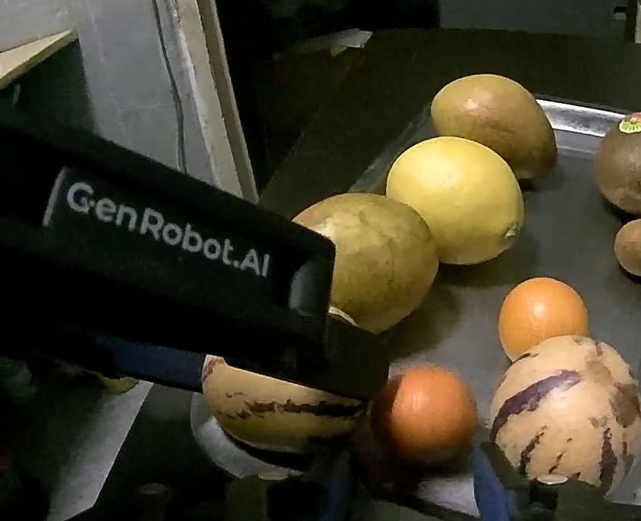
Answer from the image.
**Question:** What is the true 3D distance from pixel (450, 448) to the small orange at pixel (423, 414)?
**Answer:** around 14 millimetres

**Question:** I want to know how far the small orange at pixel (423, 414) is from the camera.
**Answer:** around 153 millimetres

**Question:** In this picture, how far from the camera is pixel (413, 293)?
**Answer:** around 206 millimetres

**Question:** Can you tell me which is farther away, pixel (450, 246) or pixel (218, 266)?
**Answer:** pixel (450, 246)

